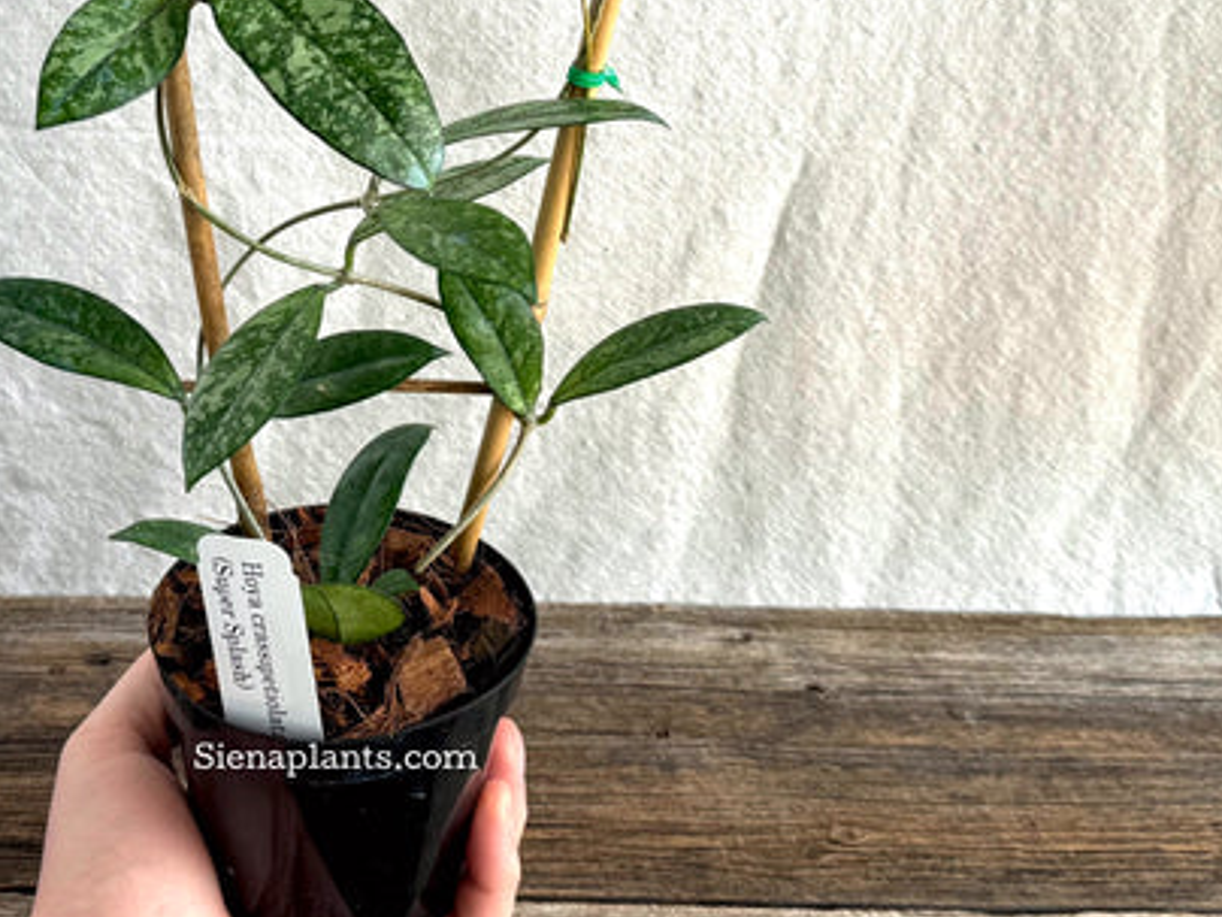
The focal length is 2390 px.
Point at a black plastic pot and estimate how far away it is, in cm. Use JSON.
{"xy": [346, 815], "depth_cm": 63.6}
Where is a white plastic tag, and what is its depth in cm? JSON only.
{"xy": [258, 637], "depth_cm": 60.5}
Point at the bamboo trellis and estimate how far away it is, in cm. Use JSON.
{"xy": [567, 146], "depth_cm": 63.3}
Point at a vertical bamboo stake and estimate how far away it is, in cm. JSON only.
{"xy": [573, 146], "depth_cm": 63.3}
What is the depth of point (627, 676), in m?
0.876
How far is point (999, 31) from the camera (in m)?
0.855
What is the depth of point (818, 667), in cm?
88.3
